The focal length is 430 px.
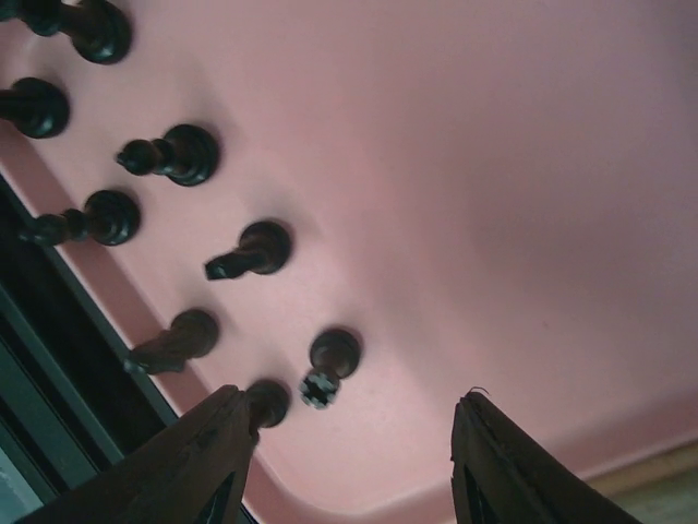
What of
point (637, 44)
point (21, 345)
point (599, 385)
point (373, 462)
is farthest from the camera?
point (21, 345)

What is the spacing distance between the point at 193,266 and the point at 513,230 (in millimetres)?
107

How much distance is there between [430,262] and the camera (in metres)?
0.13

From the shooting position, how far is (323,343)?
141mm

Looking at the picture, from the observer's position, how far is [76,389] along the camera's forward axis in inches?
7.10

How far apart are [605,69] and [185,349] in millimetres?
149

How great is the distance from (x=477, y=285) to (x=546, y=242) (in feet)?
0.08

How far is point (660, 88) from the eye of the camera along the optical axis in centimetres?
11.2

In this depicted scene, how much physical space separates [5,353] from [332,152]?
0.550 ft

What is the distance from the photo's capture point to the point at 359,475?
15.7 centimetres

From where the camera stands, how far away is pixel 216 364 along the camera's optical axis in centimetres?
15.7

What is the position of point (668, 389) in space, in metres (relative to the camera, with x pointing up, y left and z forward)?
(-0.039, -0.097, 0.129)

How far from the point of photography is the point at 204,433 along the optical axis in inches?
2.73

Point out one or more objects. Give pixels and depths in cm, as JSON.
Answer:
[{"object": "dark rook", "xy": [327, 366], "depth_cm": 12.7}]

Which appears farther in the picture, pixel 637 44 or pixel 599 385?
pixel 599 385

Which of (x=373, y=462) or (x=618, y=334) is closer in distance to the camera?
(x=618, y=334)

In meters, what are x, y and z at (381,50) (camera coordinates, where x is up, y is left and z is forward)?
(0.061, -0.009, 0.122)

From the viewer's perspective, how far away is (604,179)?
0.12 m
